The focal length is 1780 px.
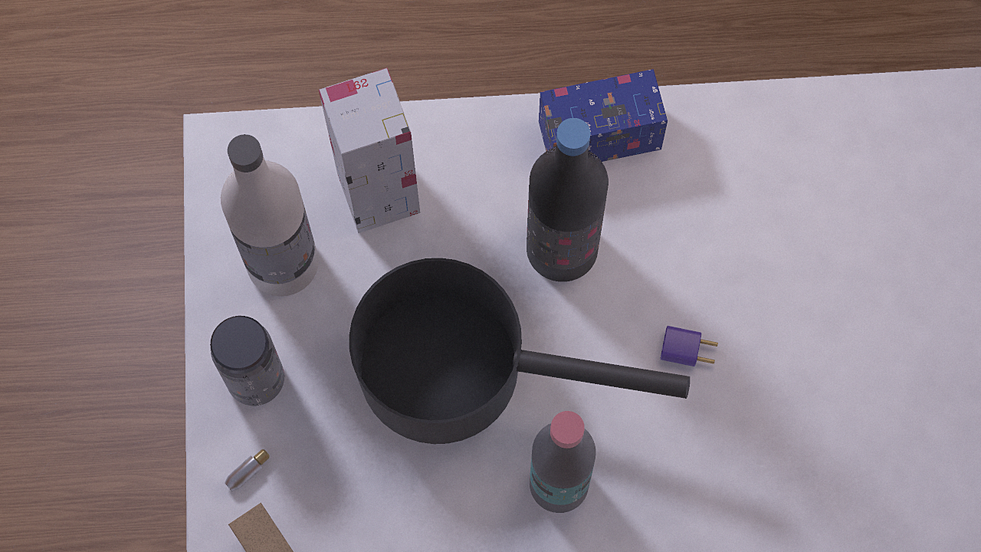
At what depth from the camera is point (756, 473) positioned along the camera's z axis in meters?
1.803

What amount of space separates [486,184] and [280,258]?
0.262 meters

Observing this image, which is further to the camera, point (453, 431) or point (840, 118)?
point (840, 118)

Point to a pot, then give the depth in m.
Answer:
(458,353), 1.842 m

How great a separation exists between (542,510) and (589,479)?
93 mm

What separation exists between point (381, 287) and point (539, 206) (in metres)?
0.193

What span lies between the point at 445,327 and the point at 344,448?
16.3 cm

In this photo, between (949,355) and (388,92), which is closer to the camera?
(388,92)

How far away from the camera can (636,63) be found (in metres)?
2.975

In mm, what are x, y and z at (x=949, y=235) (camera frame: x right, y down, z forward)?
(485, -43, 1886)

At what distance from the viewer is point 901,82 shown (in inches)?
76.54

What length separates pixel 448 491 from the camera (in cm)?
179.8

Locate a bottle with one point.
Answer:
[566,205]

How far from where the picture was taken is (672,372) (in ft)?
6.031

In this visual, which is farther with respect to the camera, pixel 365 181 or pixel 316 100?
pixel 316 100

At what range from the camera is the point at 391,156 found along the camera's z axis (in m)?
1.730

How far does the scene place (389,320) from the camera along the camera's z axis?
1.853m

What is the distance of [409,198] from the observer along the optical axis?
1849 mm

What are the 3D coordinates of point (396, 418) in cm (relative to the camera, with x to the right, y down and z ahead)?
(-9.2, 13.9, 174.3)
